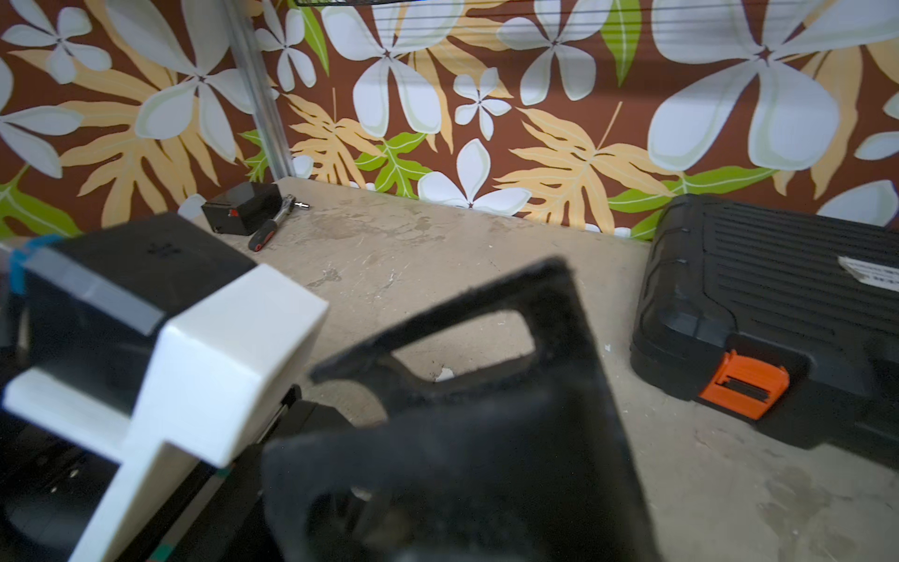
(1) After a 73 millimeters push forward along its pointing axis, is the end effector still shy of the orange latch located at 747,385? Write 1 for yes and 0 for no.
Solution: 1
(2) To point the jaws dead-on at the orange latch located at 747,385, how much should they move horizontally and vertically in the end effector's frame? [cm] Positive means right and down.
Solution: (21.5, 7.7)
